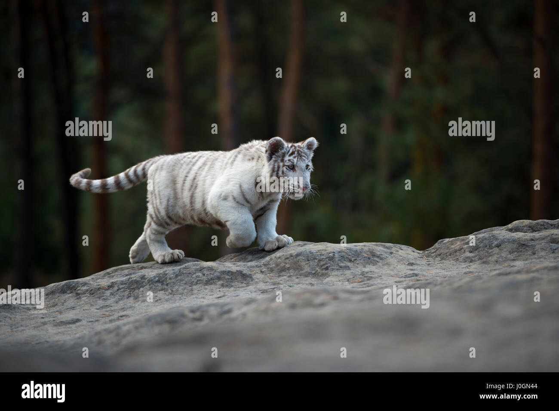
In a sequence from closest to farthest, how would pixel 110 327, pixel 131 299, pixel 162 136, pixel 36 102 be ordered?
pixel 110 327, pixel 131 299, pixel 36 102, pixel 162 136

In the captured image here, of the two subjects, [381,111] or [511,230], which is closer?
[511,230]

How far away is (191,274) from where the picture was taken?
4.80m

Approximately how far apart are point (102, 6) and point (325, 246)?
10585mm

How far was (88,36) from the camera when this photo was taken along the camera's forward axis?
545 inches

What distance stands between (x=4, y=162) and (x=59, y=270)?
13.7 ft

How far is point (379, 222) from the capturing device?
1502 cm

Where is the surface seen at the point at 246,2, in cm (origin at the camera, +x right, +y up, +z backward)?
(-95, 587, -1706)

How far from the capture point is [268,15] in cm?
1817

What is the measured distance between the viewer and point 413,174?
13.3 metres

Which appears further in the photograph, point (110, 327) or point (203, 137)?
point (203, 137)

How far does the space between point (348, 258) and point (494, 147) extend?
1022 centimetres

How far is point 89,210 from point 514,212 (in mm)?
13483

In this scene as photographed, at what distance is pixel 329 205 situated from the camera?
16.2m

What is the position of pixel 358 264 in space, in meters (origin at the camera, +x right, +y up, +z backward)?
(0.64, -0.48, -4.77)

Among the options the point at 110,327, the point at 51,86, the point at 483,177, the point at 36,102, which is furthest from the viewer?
the point at 36,102

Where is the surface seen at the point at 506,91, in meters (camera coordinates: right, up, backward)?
(5.31, 2.68, -13.81)

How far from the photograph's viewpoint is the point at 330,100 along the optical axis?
1956 centimetres

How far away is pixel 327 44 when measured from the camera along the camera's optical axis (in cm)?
1839

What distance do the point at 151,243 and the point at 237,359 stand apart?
3.56 metres

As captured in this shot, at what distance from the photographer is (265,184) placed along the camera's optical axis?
533cm

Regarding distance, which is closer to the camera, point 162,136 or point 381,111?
point 381,111
